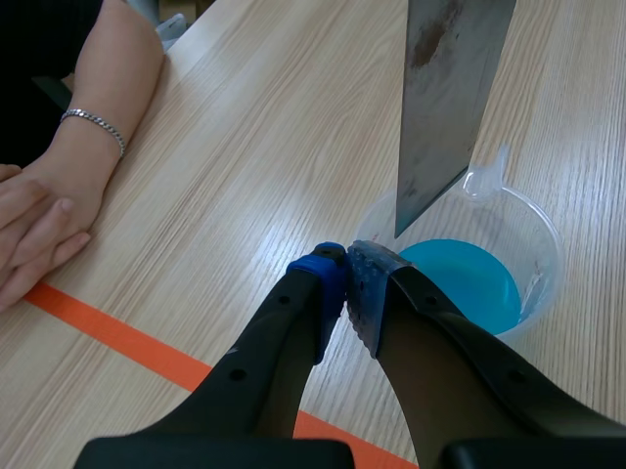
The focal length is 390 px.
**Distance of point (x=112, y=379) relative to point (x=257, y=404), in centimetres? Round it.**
Looks like 27 cm.

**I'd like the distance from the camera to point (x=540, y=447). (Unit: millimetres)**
44 mm or so.

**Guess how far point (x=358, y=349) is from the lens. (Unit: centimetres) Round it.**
Point (x=358, y=349) sits about 25 cm away.

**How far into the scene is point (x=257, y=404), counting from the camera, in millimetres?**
About 60 mm.

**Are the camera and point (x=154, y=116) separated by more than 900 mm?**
nope

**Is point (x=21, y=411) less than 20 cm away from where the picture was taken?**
nope

